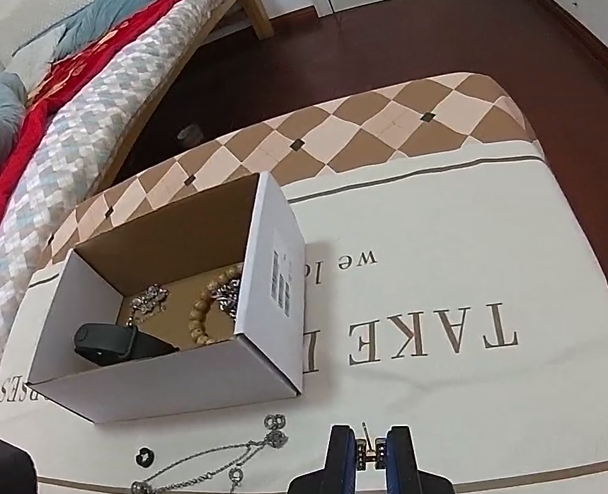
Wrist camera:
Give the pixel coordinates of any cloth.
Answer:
column 514, row 413
